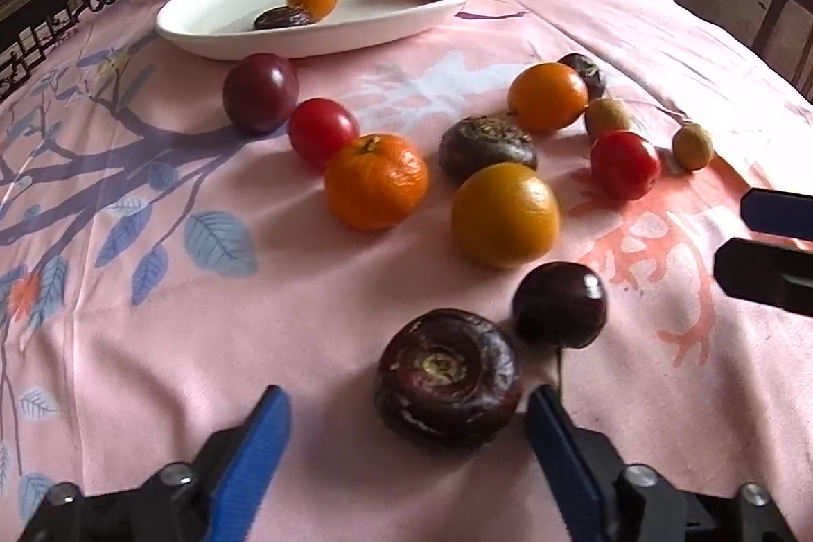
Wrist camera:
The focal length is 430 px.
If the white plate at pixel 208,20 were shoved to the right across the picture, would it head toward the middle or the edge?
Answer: The middle.
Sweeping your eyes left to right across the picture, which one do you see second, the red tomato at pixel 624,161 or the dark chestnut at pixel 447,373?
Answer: The red tomato.
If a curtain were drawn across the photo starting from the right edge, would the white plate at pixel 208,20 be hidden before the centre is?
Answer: No.
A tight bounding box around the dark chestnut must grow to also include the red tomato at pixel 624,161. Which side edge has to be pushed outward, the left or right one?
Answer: Right.
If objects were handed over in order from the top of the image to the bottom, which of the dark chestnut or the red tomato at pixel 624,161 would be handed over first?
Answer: The red tomato.
